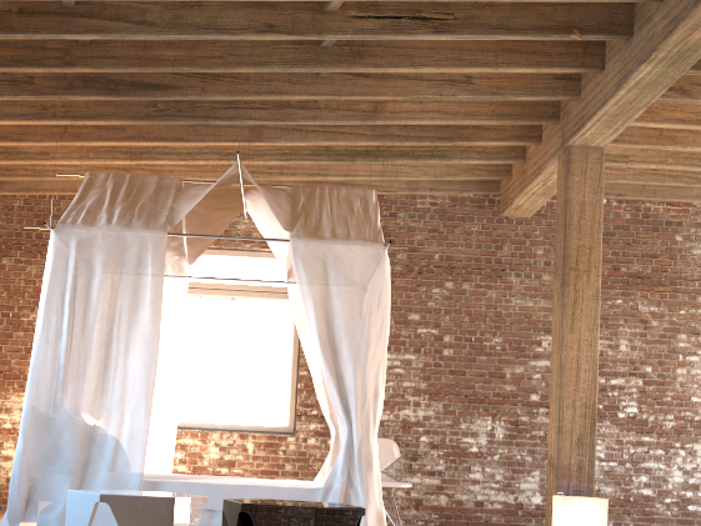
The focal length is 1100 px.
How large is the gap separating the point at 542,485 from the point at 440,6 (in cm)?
540

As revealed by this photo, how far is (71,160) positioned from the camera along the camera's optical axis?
9.65 metres

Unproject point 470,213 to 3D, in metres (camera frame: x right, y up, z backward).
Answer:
(1.18, 0.49, -11.07)

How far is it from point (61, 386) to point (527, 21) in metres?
3.71

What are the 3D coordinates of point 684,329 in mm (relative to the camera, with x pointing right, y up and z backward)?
(3288, -663, -11017)

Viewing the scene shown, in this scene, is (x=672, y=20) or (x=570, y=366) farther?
(x=570, y=366)

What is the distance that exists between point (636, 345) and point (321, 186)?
4.30 m

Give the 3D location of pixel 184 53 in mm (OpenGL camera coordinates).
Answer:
(-1116, 1391, -7437)

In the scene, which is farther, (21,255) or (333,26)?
(21,255)

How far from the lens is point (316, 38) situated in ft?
22.8

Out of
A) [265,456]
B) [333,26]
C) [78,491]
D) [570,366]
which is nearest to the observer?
[78,491]

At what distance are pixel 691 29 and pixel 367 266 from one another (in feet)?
7.94

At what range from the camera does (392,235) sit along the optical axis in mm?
10981

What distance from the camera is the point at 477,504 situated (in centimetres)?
1058

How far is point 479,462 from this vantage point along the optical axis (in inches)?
419

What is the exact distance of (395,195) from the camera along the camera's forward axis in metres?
11.1

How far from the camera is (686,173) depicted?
34.8 feet

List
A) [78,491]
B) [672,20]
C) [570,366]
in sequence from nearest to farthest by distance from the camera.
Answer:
1. [78,491]
2. [672,20]
3. [570,366]

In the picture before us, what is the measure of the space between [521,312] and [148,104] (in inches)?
172

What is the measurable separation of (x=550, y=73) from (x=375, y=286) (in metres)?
2.18

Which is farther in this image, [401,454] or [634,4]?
[401,454]

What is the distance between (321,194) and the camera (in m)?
8.16

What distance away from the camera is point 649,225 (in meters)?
11.2
